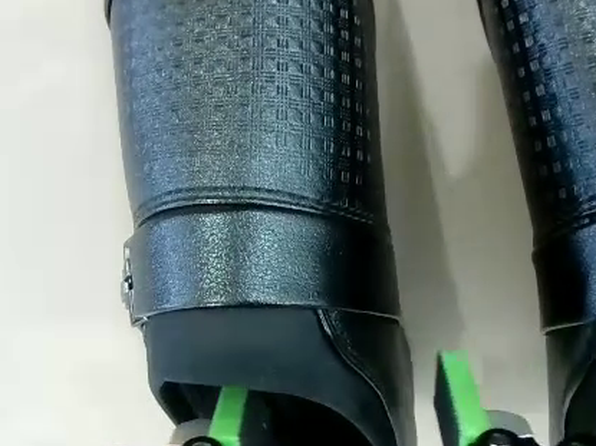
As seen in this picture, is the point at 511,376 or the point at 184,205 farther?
the point at 511,376

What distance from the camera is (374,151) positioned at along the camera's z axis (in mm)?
134

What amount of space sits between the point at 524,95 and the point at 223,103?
0.241 ft

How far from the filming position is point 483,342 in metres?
0.209

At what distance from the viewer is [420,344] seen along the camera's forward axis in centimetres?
21.7

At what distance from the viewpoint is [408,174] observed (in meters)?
0.184

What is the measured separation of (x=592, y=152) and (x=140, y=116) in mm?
110

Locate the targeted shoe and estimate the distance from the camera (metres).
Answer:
(249, 167), 0.118 metres

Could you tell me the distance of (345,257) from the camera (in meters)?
0.121

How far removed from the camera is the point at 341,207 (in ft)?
0.401

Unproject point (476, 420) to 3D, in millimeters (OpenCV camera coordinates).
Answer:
(43, 48, 116)

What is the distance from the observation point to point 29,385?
1.014 ft

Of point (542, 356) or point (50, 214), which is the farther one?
point (50, 214)

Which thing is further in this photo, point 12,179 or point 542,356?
point 12,179

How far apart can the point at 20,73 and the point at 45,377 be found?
19.4 centimetres

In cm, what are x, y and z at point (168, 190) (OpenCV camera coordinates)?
(-3.1, -0.8, 12.2)

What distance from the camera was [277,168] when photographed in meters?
0.118

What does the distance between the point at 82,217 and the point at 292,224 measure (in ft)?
0.495
